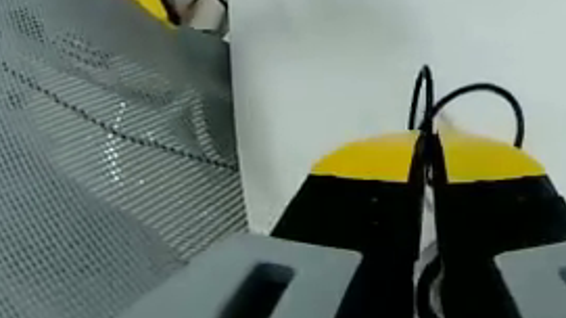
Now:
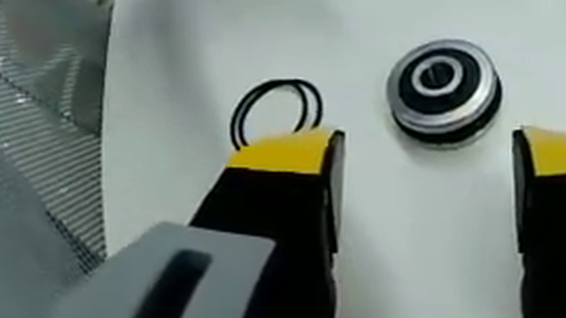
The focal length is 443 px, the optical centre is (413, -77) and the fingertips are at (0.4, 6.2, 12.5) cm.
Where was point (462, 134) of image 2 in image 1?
out of view
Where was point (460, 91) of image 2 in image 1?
out of view
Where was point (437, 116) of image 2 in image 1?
out of view
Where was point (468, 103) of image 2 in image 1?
out of view
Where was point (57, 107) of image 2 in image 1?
[193, 152]
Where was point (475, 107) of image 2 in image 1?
out of view
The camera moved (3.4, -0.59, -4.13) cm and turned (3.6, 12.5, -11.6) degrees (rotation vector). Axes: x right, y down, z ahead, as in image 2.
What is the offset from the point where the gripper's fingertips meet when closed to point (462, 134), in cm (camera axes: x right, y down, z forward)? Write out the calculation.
Same point in image 1: out of view, so can't triangulate
Depth by eye ≈ 14.4 cm
Right of the camera ≈ 1.7 cm
Down from the camera ≈ 7.5 cm
From the fingertips = (right, down, depth) - fingertips = (1.7, 7.5, 14.4) - (0.4, 6.2, 12.5) = (1.3, 1.3, 1.9) cm
Would the fingertips close on that exact spot? no
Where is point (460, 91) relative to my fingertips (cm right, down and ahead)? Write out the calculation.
Same point in image 1: out of view, so can't triangulate
Depth by eye ≈ 14.9 cm
Right of the camera ≈ 1.7 cm
Down from the camera ≈ 6.0 cm
From the fingertips = (right, down, depth) - fingertips = (1.7, 6.0, 14.9) - (0.4, 6.2, 12.5) = (1.3, -0.2, 2.4) cm
Would the fingertips close on that exact spot? no
